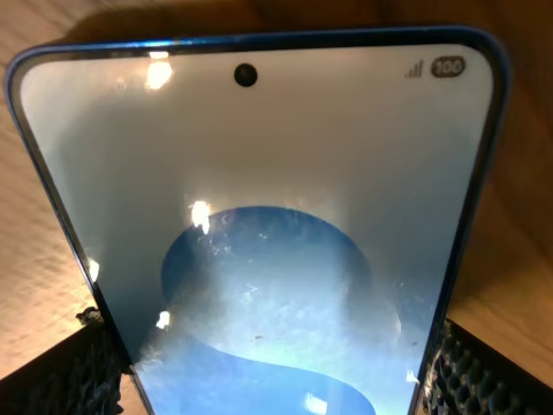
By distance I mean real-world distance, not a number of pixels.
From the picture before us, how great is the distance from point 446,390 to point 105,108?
0.097m

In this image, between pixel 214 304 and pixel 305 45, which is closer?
pixel 305 45

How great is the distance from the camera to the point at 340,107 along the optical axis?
64 millimetres

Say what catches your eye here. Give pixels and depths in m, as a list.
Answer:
- phone (265,197): 0.072 m

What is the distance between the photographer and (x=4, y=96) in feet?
0.229

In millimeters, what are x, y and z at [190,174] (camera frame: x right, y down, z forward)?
(-16, -6, 70)

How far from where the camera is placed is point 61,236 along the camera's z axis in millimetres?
86

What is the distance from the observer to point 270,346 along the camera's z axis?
9.1 cm

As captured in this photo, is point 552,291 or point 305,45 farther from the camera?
point 552,291

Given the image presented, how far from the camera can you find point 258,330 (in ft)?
0.289

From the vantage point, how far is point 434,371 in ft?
0.314

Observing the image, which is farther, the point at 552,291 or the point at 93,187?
the point at 552,291

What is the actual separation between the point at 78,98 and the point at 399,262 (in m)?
0.069

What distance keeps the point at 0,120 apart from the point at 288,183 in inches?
2.25

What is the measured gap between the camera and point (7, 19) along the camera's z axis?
0.208 feet

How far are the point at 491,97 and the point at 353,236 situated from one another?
0.116ft

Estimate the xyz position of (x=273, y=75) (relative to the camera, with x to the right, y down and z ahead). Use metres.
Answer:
(0.000, -0.022, 0.062)

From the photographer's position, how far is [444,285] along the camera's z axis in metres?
0.082
